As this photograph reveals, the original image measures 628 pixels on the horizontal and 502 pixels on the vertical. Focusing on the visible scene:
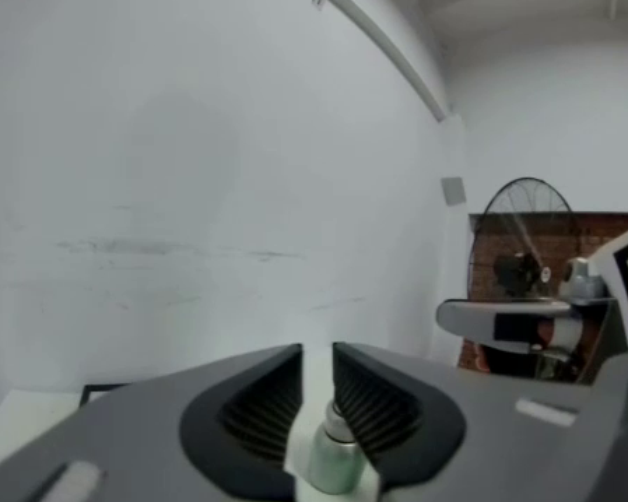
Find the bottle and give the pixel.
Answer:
(334, 455)

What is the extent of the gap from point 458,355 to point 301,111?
1715 millimetres

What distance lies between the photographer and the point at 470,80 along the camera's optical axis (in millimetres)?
1206

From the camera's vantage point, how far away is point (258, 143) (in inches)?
17.48

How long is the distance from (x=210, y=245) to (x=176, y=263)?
7.4 centimetres

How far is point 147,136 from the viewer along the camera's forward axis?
296mm

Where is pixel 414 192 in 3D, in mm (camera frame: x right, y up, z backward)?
(515, 299, -994)

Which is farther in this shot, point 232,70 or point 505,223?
point 505,223

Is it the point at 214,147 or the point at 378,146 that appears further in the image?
the point at 378,146

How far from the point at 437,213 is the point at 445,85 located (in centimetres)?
122.6

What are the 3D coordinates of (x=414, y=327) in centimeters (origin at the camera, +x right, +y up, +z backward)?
(57.3, -44.2, -110.3)

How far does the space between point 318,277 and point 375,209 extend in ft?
1.189

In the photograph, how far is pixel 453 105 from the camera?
133.0cm

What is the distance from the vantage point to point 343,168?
0.636 metres

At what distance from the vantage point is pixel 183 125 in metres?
0.336

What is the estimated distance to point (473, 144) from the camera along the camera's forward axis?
1.229 m

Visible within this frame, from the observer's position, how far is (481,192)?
1.199 m

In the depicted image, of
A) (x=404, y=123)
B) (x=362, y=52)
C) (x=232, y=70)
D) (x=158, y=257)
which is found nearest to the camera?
(x=158, y=257)
